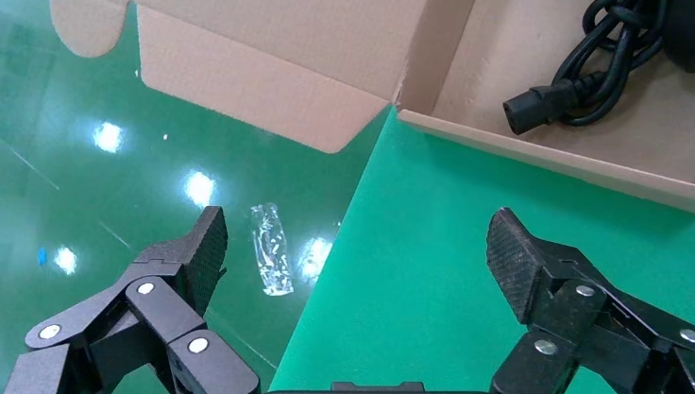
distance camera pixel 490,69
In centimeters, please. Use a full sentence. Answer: Along the camera's viewing axis, pixel 490,69 is 28.9 cm out.
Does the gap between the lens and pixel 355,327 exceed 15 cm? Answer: yes
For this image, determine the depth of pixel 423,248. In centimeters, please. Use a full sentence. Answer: Looking through the camera, pixel 423,248 is about 31.4 cm away.
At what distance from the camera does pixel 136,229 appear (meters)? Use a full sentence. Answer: Pixel 136,229 sits 0.534 m from the camera.
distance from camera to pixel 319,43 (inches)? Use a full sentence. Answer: Pixel 319,43 lies at roughly 10.3 in from the camera.
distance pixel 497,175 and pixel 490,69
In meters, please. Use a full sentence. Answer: The 3D distance between pixel 497,175 and pixel 490,69 comes to 0.074 m.
